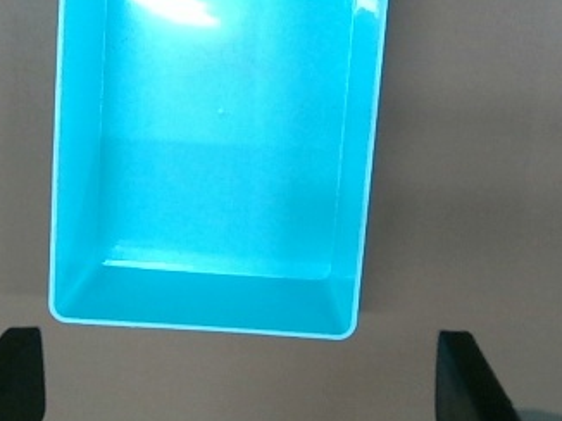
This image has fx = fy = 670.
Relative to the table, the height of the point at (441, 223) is 0 inches.
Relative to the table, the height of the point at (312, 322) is 3 inches.
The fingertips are 18 inches off the table.
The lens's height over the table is 24 inches.
